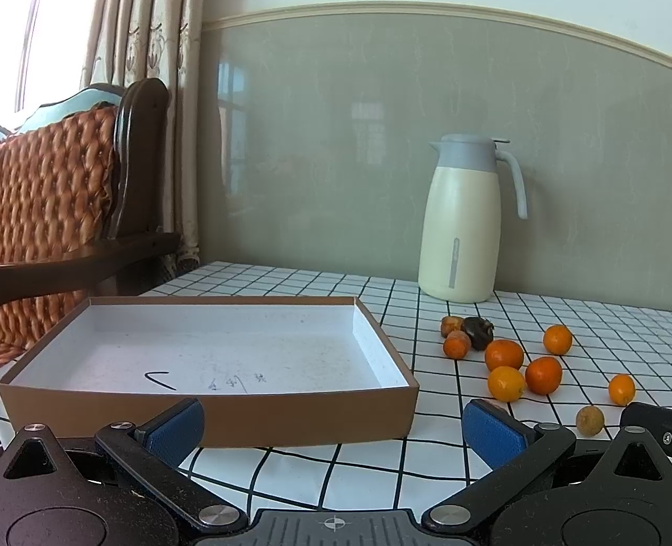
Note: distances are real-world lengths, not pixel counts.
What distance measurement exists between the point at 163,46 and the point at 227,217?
42.8 centimetres

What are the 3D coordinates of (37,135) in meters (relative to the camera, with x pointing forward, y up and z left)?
(0.703, 0.348, 0.709)

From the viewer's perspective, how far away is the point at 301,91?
735mm

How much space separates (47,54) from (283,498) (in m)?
1.549

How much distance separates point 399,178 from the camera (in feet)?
2.394

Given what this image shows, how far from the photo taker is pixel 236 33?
28.99 inches

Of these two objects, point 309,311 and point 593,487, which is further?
point 309,311

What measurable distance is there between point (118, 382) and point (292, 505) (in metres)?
0.209

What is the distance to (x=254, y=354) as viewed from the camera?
0.395 metres

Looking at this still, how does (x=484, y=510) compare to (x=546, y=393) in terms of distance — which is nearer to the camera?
(x=484, y=510)

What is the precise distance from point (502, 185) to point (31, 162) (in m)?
1.032

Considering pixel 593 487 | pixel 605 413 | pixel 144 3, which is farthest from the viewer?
pixel 144 3

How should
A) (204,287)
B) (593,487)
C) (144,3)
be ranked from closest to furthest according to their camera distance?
(593,487) < (204,287) < (144,3)

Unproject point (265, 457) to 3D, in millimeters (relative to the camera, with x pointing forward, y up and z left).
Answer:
(249, -127, 49)

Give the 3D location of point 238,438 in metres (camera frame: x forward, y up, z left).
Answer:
(0.252, -0.114, 0.068)

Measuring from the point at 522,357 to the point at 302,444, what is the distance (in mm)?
245

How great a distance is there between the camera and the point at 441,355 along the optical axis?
427 mm

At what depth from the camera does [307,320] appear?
1.486 ft

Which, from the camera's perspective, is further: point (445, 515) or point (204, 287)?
point (204, 287)

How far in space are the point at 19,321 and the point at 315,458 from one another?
82.3 centimetres

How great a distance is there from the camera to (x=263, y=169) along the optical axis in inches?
30.95

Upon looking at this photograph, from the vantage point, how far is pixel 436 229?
61.0cm

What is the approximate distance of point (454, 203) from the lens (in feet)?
1.929
